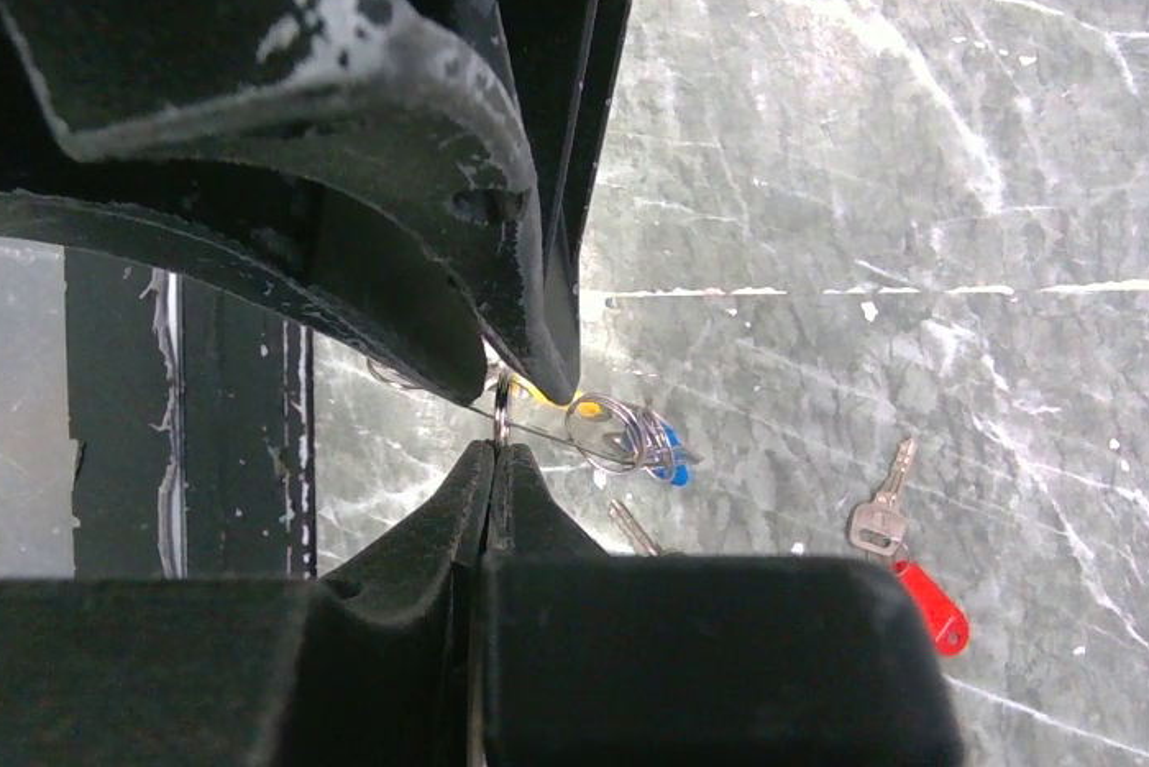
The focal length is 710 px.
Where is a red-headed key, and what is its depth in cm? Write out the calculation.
Location: (947, 620)
Edge pixels: (912, 562), (961, 651)
Span in pixels = √((961 - 912)² + (651 - 562)²) = 102 px
Actual span ≈ 4.5 cm
Distance from the camera = focal length · actual span / span in pixels = 710 · 4.5 / 102 = 31.3 cm
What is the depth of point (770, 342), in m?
0.320
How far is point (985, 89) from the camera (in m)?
0.312
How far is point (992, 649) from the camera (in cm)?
31.7
